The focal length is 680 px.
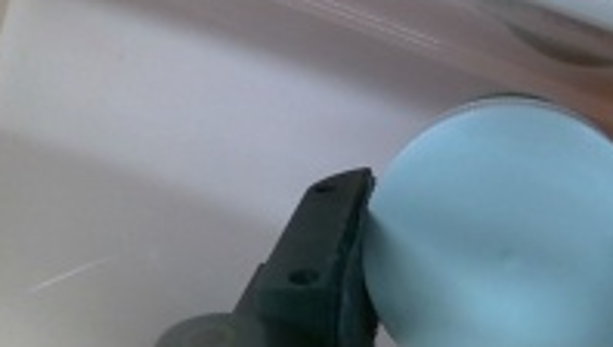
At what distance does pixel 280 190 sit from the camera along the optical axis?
0.20 meters

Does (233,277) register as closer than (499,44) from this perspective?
No

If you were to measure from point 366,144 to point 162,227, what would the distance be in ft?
0.22

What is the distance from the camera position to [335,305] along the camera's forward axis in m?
0.07

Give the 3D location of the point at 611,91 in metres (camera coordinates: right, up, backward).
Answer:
(0.082, 0.022, -0.170)

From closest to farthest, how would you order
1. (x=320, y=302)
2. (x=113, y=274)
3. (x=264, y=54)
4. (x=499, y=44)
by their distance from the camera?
(x=320, y=302), (x=499, y=44), (x=264, y=54), (x=113, y=274)

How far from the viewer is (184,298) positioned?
0.22 metres

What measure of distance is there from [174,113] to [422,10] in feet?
0.26

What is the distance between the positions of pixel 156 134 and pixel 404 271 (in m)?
0.14

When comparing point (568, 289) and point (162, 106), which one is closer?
point (568, 289)

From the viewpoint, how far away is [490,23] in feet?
0.58

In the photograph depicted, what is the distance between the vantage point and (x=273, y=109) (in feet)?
0.66

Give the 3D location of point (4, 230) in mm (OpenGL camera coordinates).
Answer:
(-91, -18, -231)

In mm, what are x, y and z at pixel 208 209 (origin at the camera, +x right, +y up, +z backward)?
(-28, -11, -210)

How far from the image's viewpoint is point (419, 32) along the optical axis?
0.18 meters

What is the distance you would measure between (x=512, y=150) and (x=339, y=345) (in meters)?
0.03

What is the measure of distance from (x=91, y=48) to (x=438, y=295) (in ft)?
0.52

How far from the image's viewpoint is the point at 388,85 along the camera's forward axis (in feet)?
0.62

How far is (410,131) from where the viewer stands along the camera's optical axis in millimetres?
188

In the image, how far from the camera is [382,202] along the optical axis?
8.9cm

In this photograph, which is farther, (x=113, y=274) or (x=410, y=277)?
(x=113, y=274)

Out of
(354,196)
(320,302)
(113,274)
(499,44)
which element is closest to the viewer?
(320,302)
